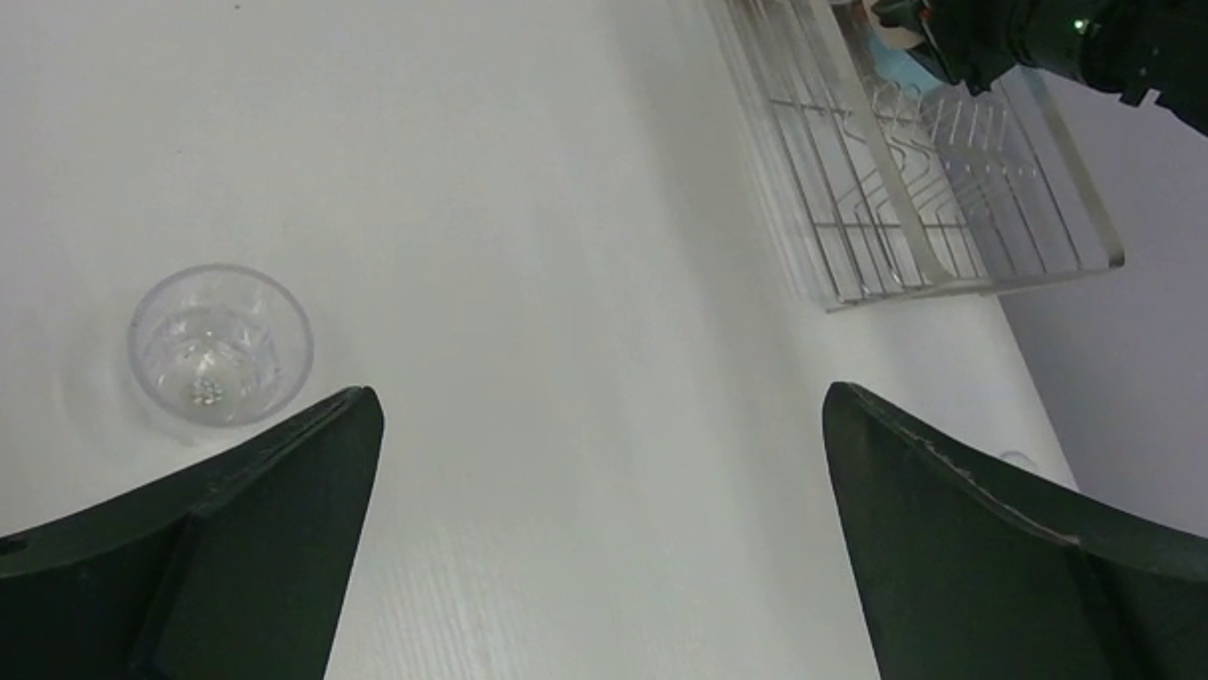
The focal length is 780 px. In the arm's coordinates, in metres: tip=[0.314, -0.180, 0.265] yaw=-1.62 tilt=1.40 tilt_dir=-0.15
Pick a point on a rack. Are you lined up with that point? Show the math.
Rack: pixel (905, 193)
Spot straight below the gripper: (302, 581)
Error right in the picture ≈ 0.319 m
Error up in the picture ≈ 0.262 m
Picture right, in the arm's axes = (cos(yaw), sin(yaw)) = (cos(-1.62), sin(-1.62)) = (-0.049, -0.999)
Picture up, in the arm's axes = (-sin(yaw), cos(yaw)) = (0.999, -0.049)
Move = error right × picture right + error up × picture up = 0.319 × (-0.049, -0.999) + 0.262 × (0.999, -0.049) = (0.246, -0.332) m
New position = tip + move = (0.314, -0.180) + (0.246, -0.332) = (0.560, -0.512) m
Length of the move = √(0.246² + (-0.332)²) = 0.413 m
Lined up (within 0.02 m)? 0.413 ≥ 0.02, so no
